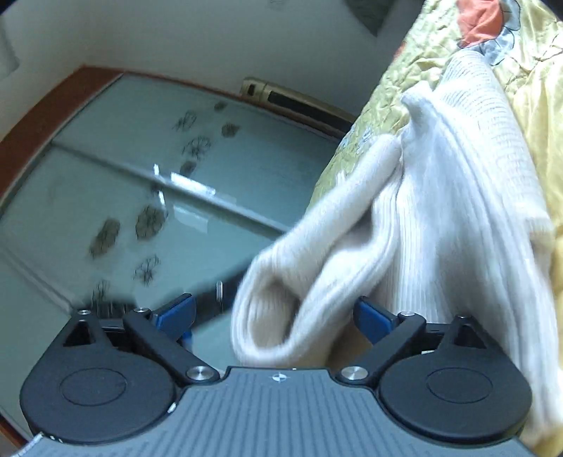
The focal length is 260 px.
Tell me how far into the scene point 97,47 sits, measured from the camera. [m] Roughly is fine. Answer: approx. 1.28 meters
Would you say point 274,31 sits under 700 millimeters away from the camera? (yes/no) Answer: no
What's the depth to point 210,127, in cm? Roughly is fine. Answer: approx. 140 centimeters
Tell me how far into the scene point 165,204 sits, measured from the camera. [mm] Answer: approx. 1161 millimeters
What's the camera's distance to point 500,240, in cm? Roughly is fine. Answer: approx. 7 centimeters
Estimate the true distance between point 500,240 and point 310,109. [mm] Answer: approx. 1369 millimeters
